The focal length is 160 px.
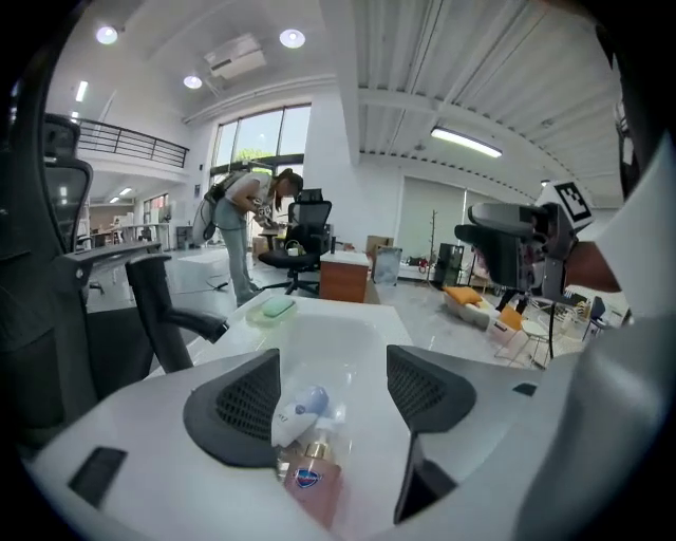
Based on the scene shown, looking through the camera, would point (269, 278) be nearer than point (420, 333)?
No

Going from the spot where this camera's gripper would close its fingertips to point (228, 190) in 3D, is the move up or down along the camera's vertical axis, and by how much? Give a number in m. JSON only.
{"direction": "up", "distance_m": 0.684}

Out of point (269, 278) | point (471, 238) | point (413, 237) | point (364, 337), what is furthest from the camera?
point (413, 237)

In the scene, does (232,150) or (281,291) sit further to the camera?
(232,150)

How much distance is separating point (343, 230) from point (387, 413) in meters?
3.61

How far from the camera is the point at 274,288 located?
5.450 ft

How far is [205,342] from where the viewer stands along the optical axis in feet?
0.72

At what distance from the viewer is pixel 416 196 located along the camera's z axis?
3279 millimetres

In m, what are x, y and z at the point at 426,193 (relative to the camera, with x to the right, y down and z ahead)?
(2.197, -1.828, 3.237)

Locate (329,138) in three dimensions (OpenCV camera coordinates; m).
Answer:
(-0.094, -3.090, 3.092)

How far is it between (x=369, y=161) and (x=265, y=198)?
3.04m

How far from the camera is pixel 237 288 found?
1247 millimetres

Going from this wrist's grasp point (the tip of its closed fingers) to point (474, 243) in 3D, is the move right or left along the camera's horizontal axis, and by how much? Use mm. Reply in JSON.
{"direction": "right", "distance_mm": 210}

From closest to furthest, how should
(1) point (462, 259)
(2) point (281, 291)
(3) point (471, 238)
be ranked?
1. (3) point (471, 238)
2. (2) point (281, 291)
3. (1) point (462, 259)

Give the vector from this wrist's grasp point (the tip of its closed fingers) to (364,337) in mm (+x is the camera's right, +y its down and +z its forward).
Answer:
(59, 87, 207)

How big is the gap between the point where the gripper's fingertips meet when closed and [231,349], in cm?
23.0

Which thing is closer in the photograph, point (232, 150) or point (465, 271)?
point (465, 271)

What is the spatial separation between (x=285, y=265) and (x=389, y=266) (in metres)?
2.43

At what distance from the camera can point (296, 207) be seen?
1646 mm

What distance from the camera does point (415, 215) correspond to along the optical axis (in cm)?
339.3

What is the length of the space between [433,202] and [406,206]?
0.71m

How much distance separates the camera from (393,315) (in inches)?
15.32

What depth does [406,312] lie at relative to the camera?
2151mm

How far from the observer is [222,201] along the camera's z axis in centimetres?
104.8

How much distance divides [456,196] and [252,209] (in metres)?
4.38

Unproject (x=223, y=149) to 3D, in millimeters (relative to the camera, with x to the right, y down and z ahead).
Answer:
(-3358, -3738, 3593)

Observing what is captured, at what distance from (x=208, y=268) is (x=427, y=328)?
132.60 inches
